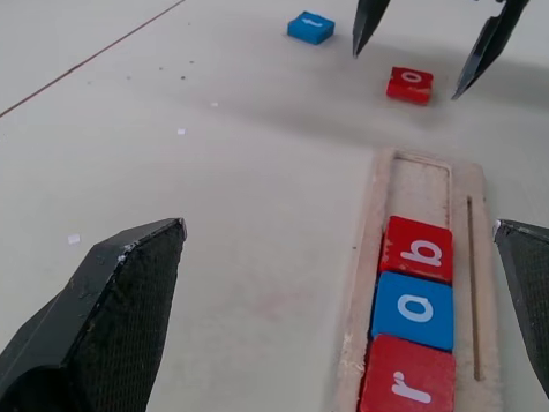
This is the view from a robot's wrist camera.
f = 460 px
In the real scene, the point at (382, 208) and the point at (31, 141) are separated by nineteen centimetres, point to point.
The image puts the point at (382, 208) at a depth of twenty-three centimetres.
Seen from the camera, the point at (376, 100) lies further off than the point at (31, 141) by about six centimetres.
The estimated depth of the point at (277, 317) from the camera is nineteen centimetres.
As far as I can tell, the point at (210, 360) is seventeen centimetres from the camera.
